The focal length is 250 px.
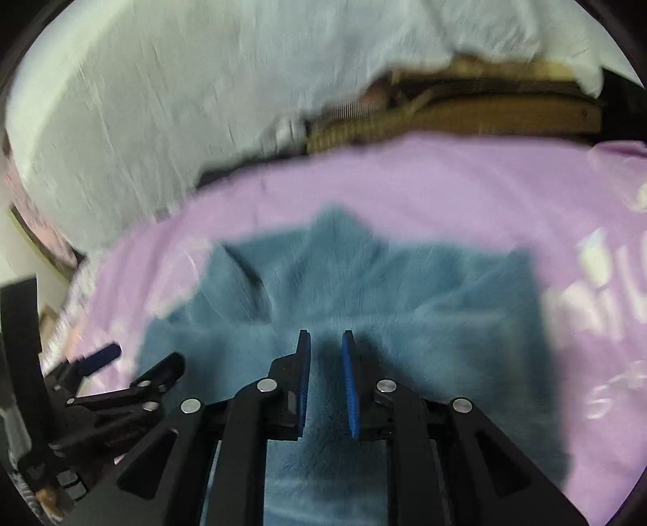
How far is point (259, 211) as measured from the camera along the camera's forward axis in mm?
278

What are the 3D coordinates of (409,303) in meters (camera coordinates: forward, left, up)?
(0.144, -0.050, -0.017)

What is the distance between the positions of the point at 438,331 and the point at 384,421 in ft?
0.239

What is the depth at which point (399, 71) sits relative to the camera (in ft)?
0.943

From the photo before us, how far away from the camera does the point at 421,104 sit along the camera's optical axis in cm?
32.3

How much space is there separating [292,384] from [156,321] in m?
0.235

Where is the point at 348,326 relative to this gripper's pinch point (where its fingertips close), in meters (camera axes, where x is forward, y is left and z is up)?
(0.025, -0.014, 0.005)

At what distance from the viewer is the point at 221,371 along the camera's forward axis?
16.6 cm

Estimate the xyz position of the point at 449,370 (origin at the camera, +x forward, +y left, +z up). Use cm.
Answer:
(10.9, -6.3, -4.8)

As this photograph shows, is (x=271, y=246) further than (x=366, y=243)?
Yes

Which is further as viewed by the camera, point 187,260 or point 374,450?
point 187,260

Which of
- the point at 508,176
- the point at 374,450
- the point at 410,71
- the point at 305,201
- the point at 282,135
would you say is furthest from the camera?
the point at 282,135

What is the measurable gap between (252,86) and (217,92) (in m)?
0.079

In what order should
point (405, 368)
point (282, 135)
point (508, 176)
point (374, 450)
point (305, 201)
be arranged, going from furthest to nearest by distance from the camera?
point (282, 135) → point (305, 201) → point (508, 176) → point (405, 368) → point (374, 450)

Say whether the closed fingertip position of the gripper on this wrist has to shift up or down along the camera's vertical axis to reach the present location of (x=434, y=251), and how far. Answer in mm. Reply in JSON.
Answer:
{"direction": "up", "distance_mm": 52}

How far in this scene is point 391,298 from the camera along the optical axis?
15.2cm

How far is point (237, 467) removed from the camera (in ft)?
0.145

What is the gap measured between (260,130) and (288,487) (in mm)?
511

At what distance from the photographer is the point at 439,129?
0.344 meters

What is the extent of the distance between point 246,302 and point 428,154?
22.0 cm

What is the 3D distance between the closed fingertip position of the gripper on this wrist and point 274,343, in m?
0.055

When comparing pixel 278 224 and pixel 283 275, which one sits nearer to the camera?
pixel 283 275

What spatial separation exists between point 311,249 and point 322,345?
7.3 cm

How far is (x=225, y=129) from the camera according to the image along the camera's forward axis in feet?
1.354

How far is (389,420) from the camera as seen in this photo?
67 mm

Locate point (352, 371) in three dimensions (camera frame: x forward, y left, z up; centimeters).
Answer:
(8.9, -1.0, -3.6)

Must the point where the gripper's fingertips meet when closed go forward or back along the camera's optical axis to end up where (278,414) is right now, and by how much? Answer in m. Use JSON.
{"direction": "back", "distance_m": 0.060}
